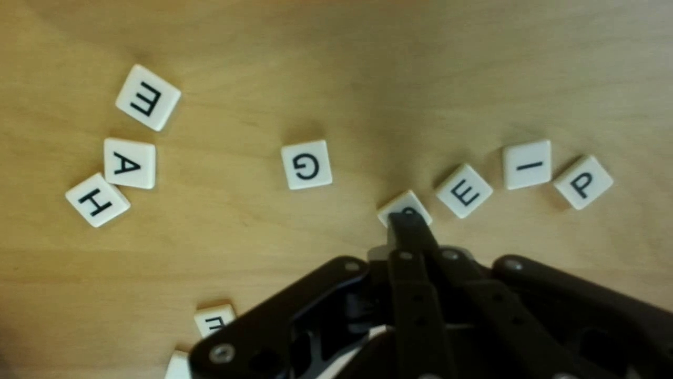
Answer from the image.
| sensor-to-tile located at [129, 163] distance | 15.7 centimetres |
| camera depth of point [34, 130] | 15.6 centimetres |
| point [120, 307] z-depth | 18.9 centimetres |
